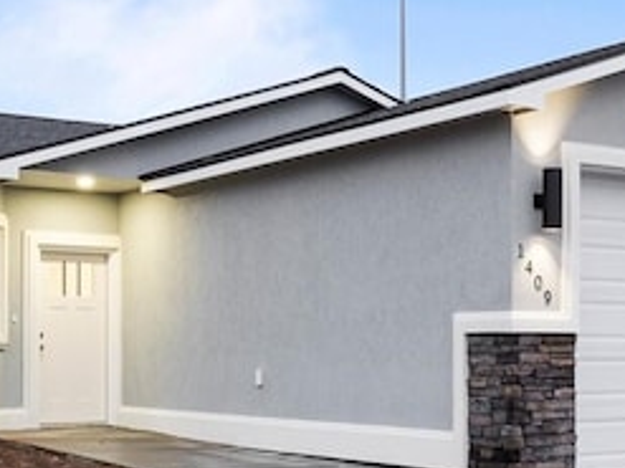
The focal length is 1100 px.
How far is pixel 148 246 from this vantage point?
13.7 m

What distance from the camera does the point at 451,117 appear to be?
9.16 m

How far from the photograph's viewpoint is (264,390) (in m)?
11.5

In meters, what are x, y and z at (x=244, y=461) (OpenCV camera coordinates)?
(-0.65, 2.17, 10.31)

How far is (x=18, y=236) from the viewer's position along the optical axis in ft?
44.0

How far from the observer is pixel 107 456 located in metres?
10.6

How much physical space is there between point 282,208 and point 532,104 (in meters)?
3.50

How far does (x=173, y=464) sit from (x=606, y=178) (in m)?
4.65

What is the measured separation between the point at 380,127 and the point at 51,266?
579 cm

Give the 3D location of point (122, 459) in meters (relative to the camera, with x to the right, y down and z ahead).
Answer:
(-1.83, 2.17, 10.45)

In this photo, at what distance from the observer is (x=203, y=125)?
14.2 meters

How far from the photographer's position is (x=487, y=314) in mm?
8910

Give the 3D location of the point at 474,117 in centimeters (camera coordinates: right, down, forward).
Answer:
(132, -94, 915)

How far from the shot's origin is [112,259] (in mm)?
14171

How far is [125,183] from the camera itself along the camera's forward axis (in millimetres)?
13470
